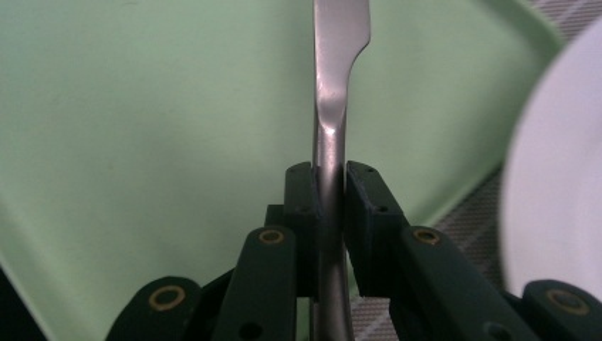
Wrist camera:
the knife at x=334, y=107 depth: 103 millimetres
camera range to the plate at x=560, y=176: 115 millimetres
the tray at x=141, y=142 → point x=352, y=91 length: 112 millimetres
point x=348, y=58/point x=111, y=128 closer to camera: Point x=348, y=58
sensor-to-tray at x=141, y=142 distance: 160 millimetres
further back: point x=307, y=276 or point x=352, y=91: Point x=352, y=91
